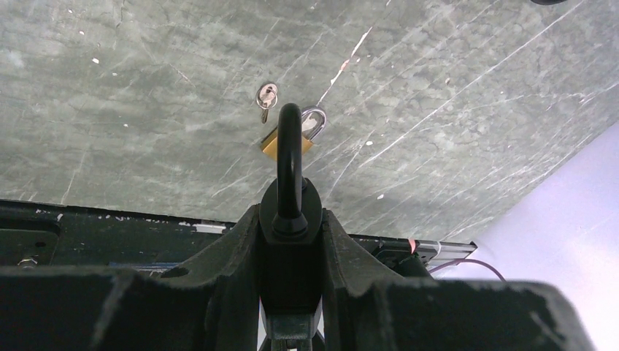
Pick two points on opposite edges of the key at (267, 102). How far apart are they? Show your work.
Actual span: about 2.8 cm
Edge pixels: (267, 82), (267, 118)
Span in pixels = 118 - 82 = 36 px
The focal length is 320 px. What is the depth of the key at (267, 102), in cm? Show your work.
Distance from the camera = focal length * actual span / span in pixels = 320 * 2.8 / 36 = 24.9 cm
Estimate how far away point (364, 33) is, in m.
0.231
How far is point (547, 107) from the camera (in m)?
0.424
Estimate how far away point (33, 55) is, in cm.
16.1
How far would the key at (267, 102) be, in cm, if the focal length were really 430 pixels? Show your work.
Distance from the camera = focal length * actual span / span in pixels = 430 * 2.8 / 36 = 33.4 cm
